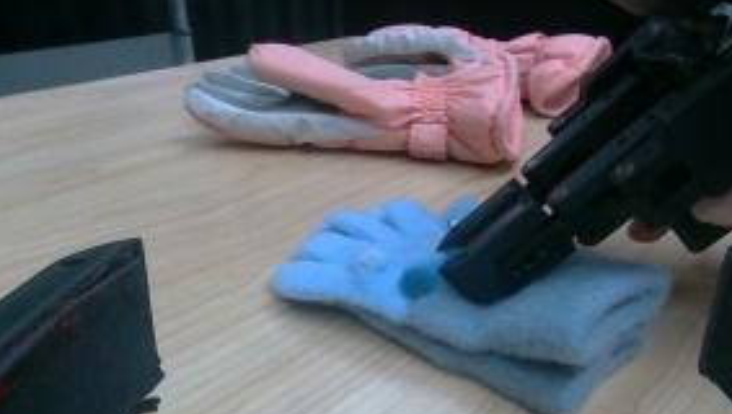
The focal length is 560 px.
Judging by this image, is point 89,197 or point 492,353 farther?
point 89,197

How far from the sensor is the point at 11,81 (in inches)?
58.95

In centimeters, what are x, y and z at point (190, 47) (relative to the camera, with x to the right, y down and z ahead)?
(-50.3, -45.3, 164.7)

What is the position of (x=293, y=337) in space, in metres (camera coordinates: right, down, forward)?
(-0.026, 0.047, 0.199)

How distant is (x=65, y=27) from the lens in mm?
1513

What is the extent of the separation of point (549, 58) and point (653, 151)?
28.2 cm

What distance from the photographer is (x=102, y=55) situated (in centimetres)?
157.9

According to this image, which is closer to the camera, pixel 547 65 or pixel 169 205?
pixel 169 205

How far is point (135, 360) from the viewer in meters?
0.082

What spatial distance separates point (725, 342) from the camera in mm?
85

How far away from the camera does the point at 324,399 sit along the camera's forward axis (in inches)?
6.79

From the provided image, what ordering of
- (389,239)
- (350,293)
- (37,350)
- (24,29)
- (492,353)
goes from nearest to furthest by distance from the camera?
(37,350), (492,353), (350,293), (389,239), (24,29)

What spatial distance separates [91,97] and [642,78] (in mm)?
411

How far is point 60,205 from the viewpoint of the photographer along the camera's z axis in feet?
0.941

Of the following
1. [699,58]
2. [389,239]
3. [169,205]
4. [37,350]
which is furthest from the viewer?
[169,205]

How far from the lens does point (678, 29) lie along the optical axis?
17.2cm

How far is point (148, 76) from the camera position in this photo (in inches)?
20.16

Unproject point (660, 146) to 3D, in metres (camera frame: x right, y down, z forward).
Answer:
(0.080, -0.016, 0.151)

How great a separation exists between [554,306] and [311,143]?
227 millimetres

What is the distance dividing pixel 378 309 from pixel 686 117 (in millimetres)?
110

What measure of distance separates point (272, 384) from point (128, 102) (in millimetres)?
336

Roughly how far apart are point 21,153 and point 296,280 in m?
0.238

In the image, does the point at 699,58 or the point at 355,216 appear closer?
the point at 699,58
